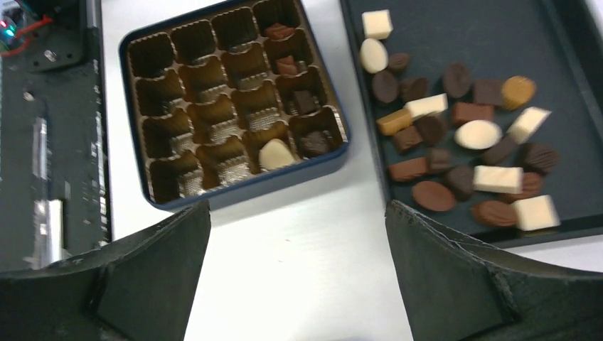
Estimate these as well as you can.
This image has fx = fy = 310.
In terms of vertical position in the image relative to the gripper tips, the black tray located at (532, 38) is further up.
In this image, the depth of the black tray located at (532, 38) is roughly 325 millimetres.
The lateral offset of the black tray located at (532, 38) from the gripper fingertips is 251 millimetres right.
